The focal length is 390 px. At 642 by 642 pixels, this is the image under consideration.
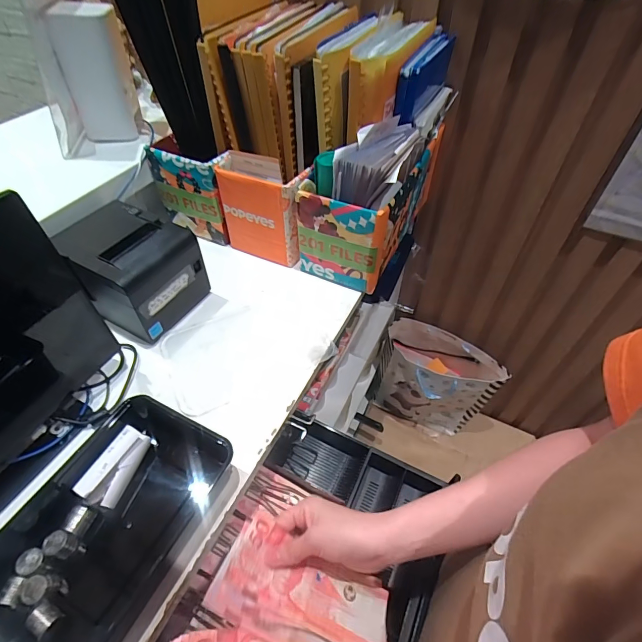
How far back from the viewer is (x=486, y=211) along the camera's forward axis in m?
0.90

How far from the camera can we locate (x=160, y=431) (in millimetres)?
470

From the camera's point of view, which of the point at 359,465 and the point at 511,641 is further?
the point at 359,465

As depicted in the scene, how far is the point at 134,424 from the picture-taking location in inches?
18.23

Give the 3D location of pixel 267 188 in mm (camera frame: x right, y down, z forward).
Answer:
(-81, -199, 578)

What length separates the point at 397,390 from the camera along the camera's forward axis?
1.13 metres

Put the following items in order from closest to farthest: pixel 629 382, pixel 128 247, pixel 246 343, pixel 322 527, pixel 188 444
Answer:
pixel 629 382 → pixel 322 527 → pixel 188 444 → pixel 128 247 → pixel 246 343

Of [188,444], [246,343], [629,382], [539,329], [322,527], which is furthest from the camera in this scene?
[539,329]

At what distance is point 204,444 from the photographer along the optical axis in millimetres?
461

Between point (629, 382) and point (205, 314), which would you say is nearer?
point (629, 382)

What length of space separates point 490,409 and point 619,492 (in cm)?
114.3

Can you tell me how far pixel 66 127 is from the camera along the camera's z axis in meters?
0.61

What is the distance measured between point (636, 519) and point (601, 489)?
2.4cm

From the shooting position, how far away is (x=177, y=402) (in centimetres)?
50.9

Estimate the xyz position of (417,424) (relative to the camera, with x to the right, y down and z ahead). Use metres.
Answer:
(0.308, 0.331, 1.236)

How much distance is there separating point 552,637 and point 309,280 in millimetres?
570

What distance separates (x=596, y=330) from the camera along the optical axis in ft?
2.94

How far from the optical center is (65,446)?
1.509 feet

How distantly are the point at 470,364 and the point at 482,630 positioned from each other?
0.91 m

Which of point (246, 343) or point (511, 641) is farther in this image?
point (246, 343)

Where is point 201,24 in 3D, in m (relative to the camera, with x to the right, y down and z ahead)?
(-0.168, -0.415, 0.539)

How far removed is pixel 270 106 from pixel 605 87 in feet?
1.79

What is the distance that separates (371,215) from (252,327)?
0.25 meters
